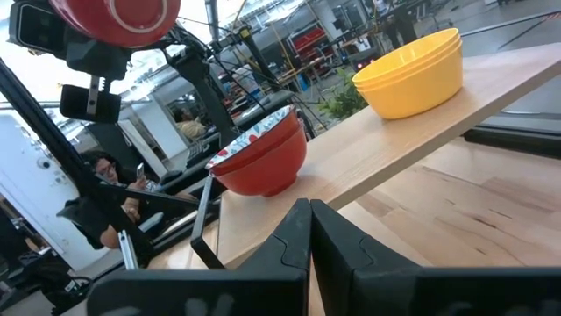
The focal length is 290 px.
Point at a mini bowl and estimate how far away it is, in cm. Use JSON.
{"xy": [264, 178], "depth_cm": 28.1}
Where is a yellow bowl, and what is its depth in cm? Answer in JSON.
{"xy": [408, 96], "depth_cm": 29.6}
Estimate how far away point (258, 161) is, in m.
0.266
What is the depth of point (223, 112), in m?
0.734
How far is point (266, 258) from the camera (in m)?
0.062
